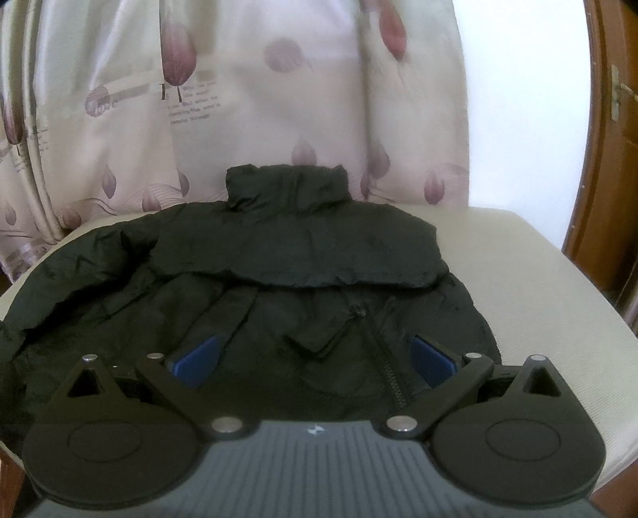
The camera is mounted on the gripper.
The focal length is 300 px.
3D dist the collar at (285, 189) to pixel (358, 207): 144 mm.
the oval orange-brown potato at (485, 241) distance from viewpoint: No oval orange-brown potato visible.
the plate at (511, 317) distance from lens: No plate in view.
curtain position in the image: (279, 100)
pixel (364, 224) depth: 467 mm.
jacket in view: Yes.
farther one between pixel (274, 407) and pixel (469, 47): Pixel (469, 47).
